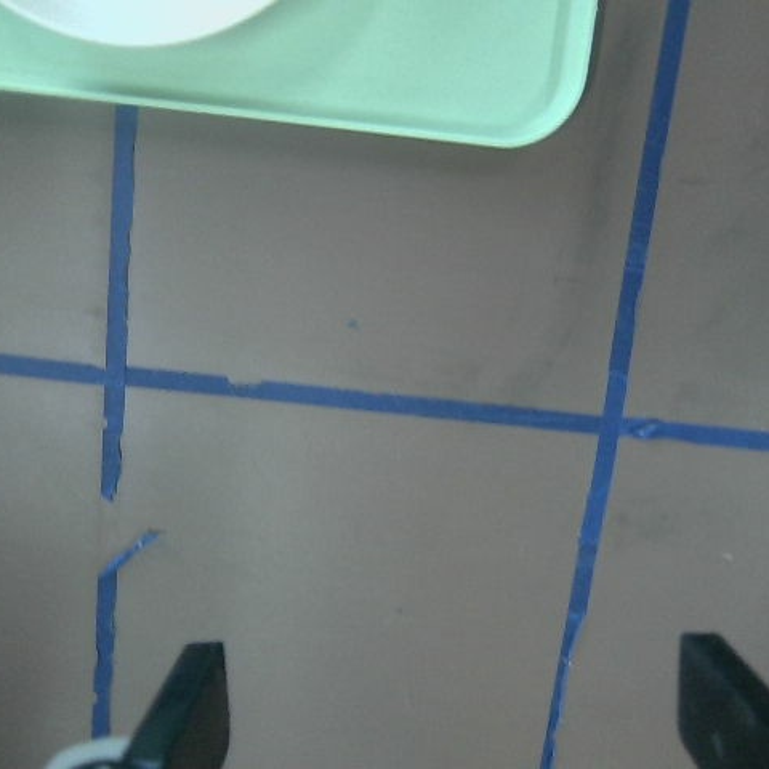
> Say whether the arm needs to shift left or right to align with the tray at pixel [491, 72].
right
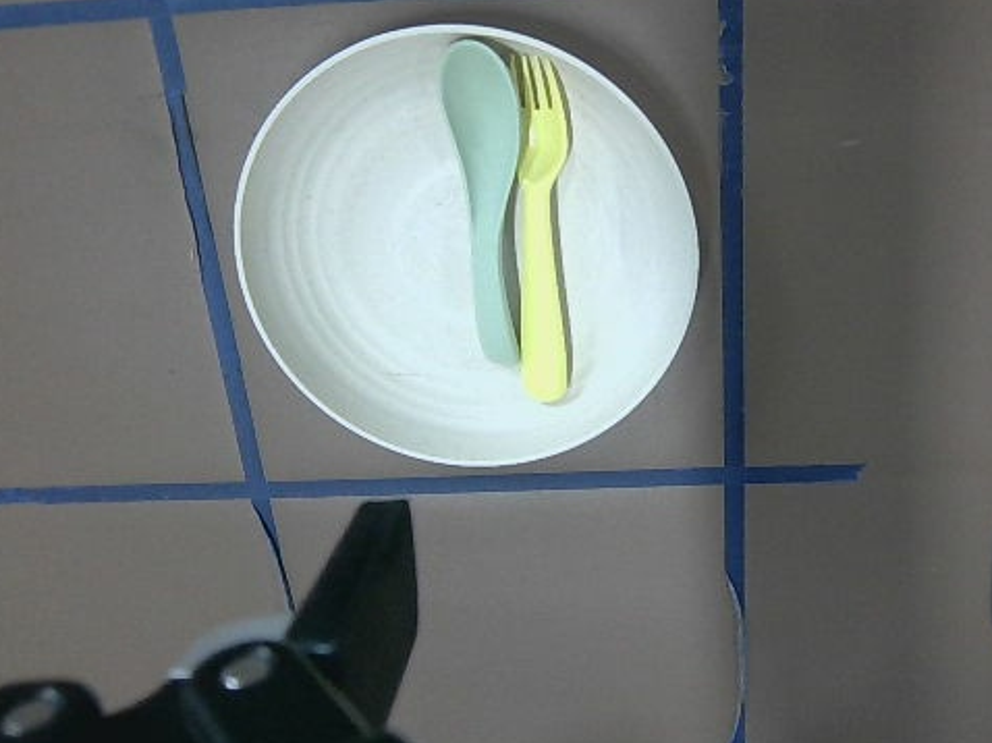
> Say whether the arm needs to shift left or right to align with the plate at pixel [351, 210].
left
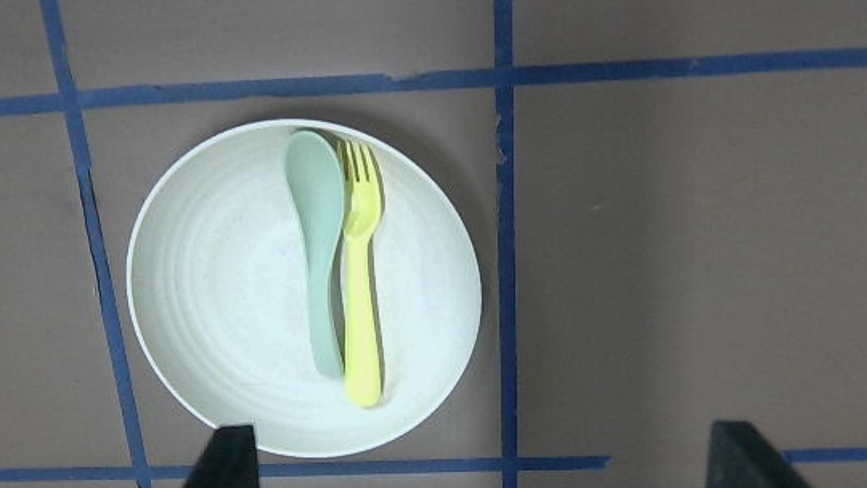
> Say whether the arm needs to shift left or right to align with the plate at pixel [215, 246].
left
